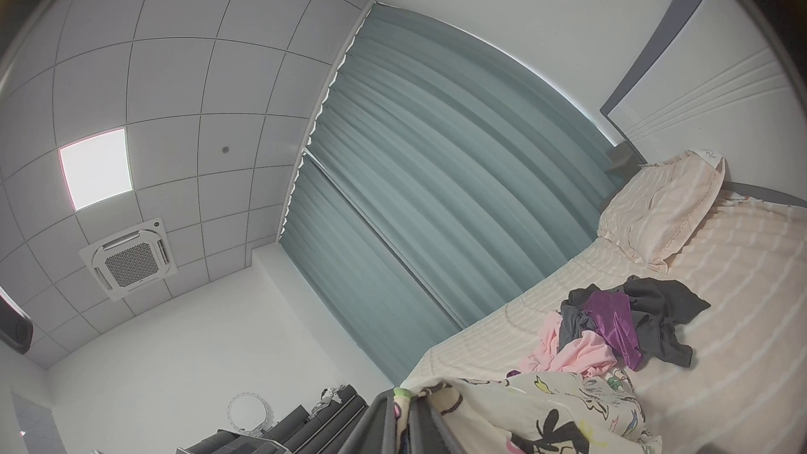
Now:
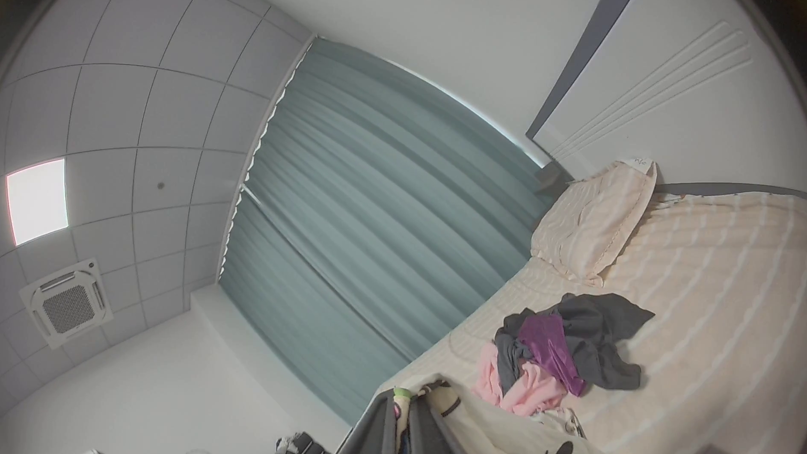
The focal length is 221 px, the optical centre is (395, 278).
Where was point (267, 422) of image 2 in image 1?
[315, 373]
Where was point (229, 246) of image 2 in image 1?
[290, 208]
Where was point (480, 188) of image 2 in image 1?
[550, 161]
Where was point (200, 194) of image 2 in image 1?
[265, 157]
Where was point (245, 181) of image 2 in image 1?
[308, 145]
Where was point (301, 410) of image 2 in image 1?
[349, 365]
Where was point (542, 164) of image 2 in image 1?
[615, 143]
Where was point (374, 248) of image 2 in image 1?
[437, 215]
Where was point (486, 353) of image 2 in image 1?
[549, 321]
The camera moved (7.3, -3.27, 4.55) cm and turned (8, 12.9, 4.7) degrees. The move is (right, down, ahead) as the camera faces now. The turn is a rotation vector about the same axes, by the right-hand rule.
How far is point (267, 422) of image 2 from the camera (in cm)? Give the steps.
Same point in image 1: (315, 373)
Lens distortion: too large to triangulate
Estimated depth ≈ 226.2 cm
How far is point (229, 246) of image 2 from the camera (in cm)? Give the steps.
Same point in image 1: (290, 208)
Lens distortion: too large to triangulate
Estimated depth ≈ 247.1 cm
